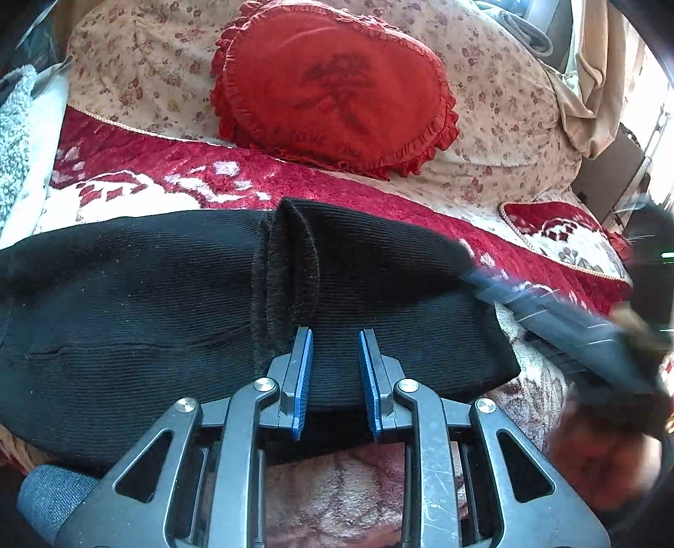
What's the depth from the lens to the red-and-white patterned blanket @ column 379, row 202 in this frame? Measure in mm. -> 274 millimetres.
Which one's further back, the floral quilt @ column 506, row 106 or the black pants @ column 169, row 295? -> The floral quilt.
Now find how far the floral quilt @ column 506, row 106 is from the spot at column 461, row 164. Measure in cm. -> 28.8 centimetres.
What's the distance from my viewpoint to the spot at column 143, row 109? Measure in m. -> 0.311 metres.
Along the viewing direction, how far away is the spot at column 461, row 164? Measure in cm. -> 48.4 centimetres.
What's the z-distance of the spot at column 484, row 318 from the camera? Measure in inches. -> 6.6 inches.
